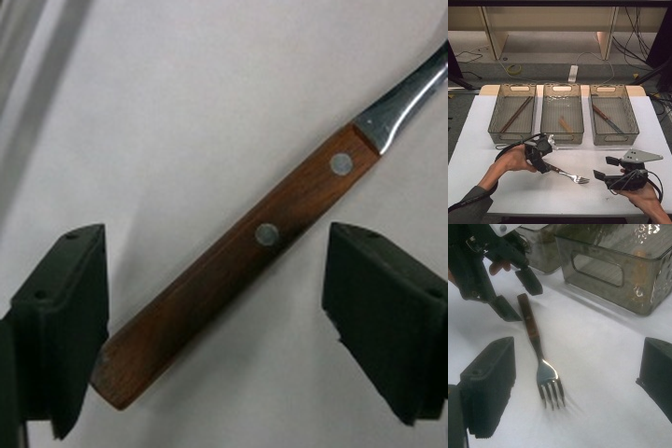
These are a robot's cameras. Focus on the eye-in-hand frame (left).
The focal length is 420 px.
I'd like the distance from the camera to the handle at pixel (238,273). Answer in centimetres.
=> 11.3 centimetres
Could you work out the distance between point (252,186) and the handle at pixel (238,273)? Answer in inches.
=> 1.0 inches
